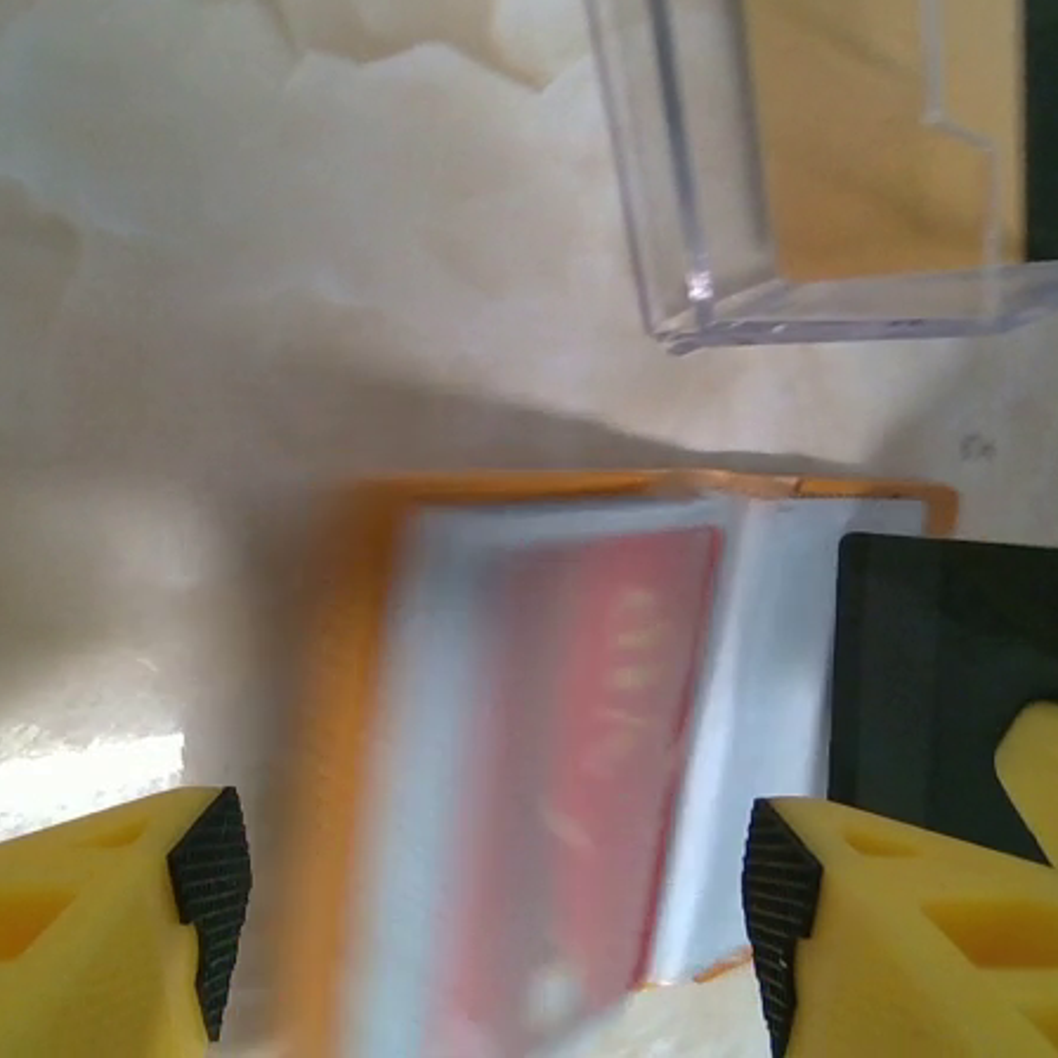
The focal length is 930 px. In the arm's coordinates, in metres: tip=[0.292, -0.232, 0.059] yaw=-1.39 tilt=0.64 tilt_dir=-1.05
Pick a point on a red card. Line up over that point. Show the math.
Red card: at (577, 752)
Where the gripper would land: (312, 678)
Gap right in the image ≈ 0.037 m
Gap up in the image ≈ -0.016 m
Image right, in the arm's axes = (cos(yaw), sin(yaw)) = (cos(-1.39), sin(-1.39)) = (0.180, -0.984)
Image up, in the arm's axes = (-sin(yaw), cos(yaw)) = (0.984, 0.180)
Move = gap right × image right + gap up × image up = 0.037 × (0.180, -0.984) + (-0.016) × (0.984, 0.180) = (-0.009, -0.039) m
Goal = tip + move = (0.292, -0.232) + (-0.009, -0.039) = (0.283, -0.271) m
Distance to move = √((-0.009)² + (-0.039)²) = 0.040 m
Already lined up (within 0.02 m)? 0.040 ≥ 0.02, so no
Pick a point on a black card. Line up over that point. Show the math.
Black card: at (1002, 657)
Where the gripper would land: (312, 678)
Gap right in the image ≈ 0.118 m
Gap up in the image ≈ -0.013 m, after correcting for the viewing angle (in raw pixels, the point is above the landing spot)
Image right, in the arm's axes = (cos(yaw), sin(yaw)) = (cos(-1.39), sin(-1.39)) = (0.180, -0.984)
Image up, in the arm's axes = (-sin(yaw), cos(yaw)) = (0.984, 0.180)
Move = gap right × image right + gap up × image up = 0.118 × (0.180, -0.984) + (-0.013) × (0.984, 0.180) = (0.008, -0.118) m
Goal = tip + move = (0.292, -0.232) + (0.008, -0.118) = (0.300, -0.350) m
Distance to move = √(0.008² + (-0.118)²) = 0.118 m
Already lined up (within 0.02 m)? 0.118 ≥ 0.02, so no
